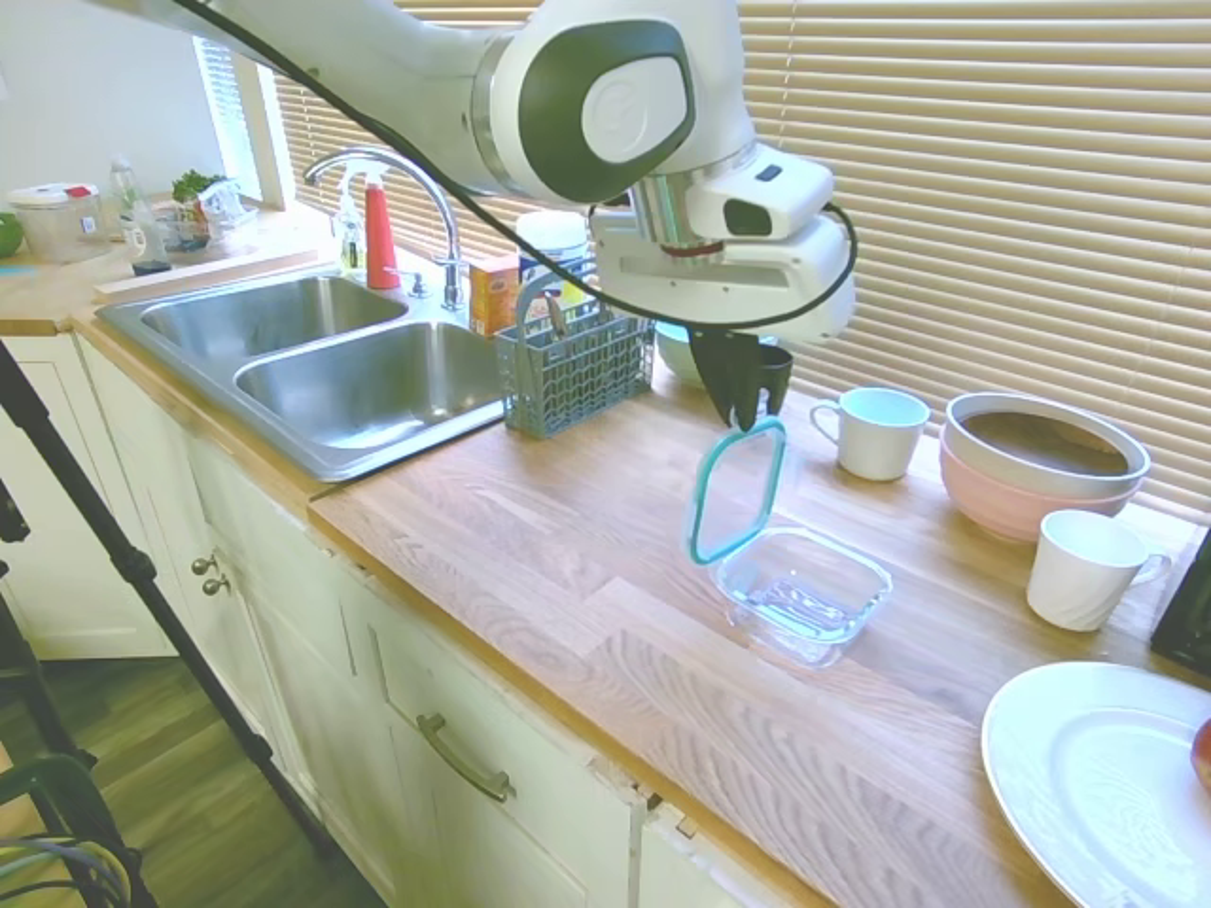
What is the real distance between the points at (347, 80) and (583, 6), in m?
0.137
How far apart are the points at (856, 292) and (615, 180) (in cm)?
18.3
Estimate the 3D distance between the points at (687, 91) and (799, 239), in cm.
10.8
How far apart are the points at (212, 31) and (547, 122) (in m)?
0.155
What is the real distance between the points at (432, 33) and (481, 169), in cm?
8.8
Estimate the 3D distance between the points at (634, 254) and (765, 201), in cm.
13.3
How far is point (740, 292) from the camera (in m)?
0.499
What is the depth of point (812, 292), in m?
0.460
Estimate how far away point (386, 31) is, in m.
0.408
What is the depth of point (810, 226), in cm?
44.7
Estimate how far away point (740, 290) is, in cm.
49.8
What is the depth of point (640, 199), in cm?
47.3
